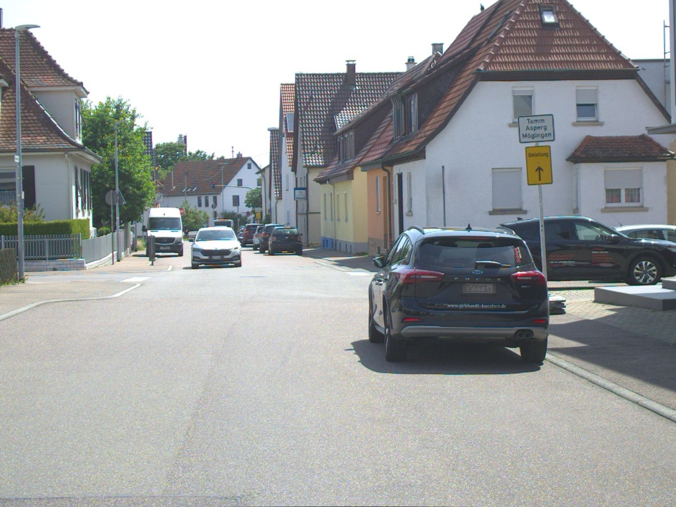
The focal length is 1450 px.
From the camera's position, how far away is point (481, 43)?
5507 centimetres

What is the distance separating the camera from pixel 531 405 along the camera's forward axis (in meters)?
12.5

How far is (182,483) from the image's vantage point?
28.4 ft

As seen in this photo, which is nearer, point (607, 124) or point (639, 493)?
point (639, 493)

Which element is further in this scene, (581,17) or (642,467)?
(581,17)

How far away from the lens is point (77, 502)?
8.09 meters

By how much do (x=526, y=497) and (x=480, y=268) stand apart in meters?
7.23

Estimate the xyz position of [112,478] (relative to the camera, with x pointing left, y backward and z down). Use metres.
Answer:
(1.38, -8.84, 1.36)

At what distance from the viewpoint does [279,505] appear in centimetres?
805

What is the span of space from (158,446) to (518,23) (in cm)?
4079

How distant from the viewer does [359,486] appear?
8.56 meters

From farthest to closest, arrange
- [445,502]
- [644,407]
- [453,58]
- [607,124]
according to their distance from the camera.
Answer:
[453,58]
[607,124]
[644,407]
[445,502]

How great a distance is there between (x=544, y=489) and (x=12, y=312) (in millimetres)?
17796

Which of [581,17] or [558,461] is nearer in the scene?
[558,461]

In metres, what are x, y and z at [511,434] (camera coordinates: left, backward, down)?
(-1.29, -10.75, 1.34)

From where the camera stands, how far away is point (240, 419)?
1139cm

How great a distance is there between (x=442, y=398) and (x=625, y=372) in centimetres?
277

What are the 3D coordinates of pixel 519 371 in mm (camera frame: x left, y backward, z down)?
(-1949, -15494, 1251)

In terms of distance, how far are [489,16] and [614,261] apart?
91.6ft

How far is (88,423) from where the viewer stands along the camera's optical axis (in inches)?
449

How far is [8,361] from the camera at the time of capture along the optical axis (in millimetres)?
16727

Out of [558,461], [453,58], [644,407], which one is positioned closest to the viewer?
[558,461]

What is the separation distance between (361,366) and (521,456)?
6.10m
